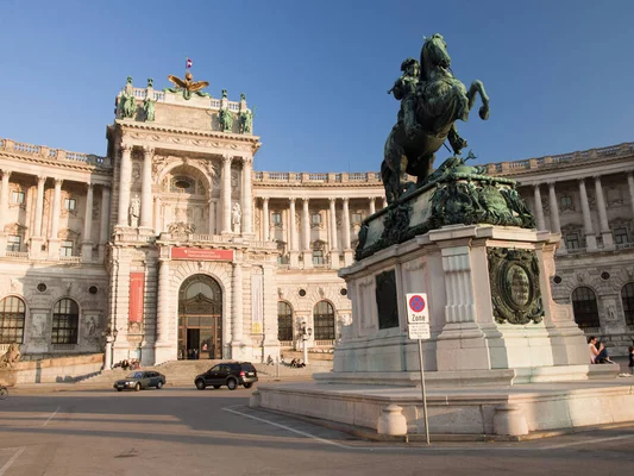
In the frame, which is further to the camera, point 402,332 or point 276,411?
point 276,411

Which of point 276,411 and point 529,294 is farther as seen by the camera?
point 276,411

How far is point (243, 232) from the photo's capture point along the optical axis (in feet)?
169

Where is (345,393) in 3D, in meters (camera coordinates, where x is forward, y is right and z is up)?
(10.66, 0.55, -3.00)

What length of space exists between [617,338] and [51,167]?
54850 millimetres

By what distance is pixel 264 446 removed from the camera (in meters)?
9.54

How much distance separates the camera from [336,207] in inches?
2485

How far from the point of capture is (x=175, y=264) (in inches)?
1808

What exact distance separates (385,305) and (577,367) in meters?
4.33

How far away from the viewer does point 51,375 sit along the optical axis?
130 ft

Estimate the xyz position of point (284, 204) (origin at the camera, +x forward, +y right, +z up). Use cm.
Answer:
(6277, -366, 386)

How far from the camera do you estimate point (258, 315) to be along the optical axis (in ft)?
157

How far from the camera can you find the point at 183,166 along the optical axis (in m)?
53.5

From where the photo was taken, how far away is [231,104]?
183ft

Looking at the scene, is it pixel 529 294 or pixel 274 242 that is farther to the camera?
pixel 274 242

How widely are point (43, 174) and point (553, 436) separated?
175 feet

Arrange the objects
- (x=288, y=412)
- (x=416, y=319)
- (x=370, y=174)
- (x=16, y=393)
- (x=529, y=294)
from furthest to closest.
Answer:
(x=370, y=174), (x=16, y=393), (x=288, y=412), (x=529, y=294), (x=416, y=319)

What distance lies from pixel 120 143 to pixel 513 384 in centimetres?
4758

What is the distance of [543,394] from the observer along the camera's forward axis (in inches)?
339

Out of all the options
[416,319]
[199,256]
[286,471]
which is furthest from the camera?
[199,256]

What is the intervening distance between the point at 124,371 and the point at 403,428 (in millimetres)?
35476

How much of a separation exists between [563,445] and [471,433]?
1321 millimetres

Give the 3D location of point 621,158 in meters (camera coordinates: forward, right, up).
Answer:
(54.84, 30.03, 7.81)
